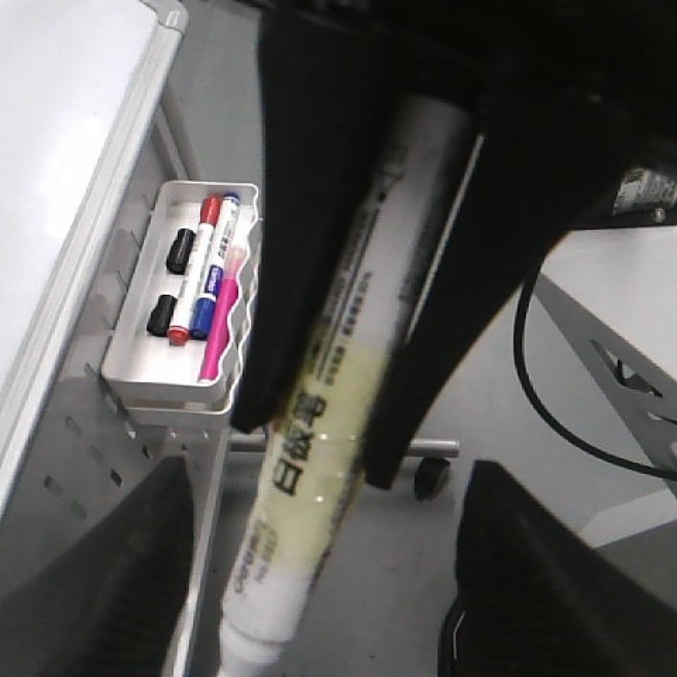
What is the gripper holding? A white marker
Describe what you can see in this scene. A black gripper holds a white marker with dark printed characters and a yellowish band. Behind it, a white tray with pens and two small black objects hangs beside a whiteboard. The floor is grey, and part of a white surface and a black cable are on the right.
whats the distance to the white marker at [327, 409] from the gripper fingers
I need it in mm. 16 millimeters
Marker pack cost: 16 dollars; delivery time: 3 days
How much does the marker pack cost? 16 dollars
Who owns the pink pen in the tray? The photo can't tell me that.
